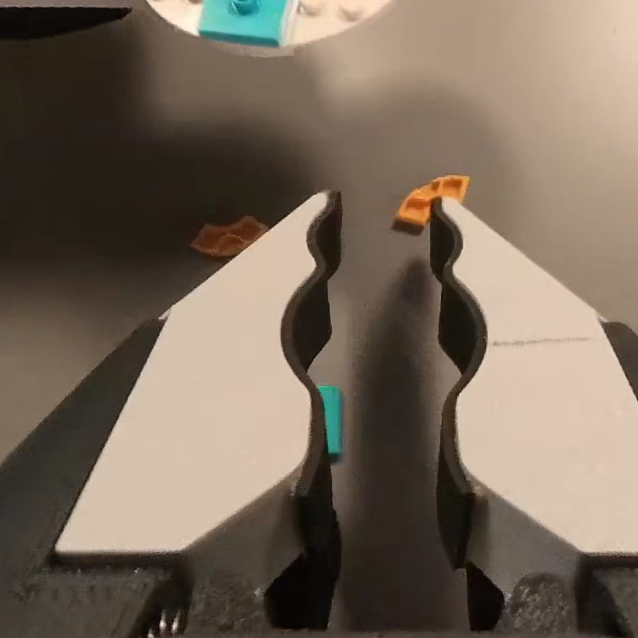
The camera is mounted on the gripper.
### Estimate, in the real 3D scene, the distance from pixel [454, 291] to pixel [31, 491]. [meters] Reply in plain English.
The distance of pixel [454, 291] from pixel [31, 491] is about 0.065 meters.

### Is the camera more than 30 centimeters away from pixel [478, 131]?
No

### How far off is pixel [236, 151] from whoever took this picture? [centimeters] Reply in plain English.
The distance from the camera to pixel [236, 151] is 18.0 centimeters.

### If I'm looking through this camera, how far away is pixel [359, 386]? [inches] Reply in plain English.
In camera coordinates, pixel [359, 386] has a depth of 6.2 inches.

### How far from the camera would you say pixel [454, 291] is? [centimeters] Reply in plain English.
Along the camera's viewing axis, pixel [454, 291] is 10.1 centimeters out.

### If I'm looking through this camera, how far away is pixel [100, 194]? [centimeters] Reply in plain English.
In this image, the depth of pixel [100, 194] is roughly 18.7 centimeters.

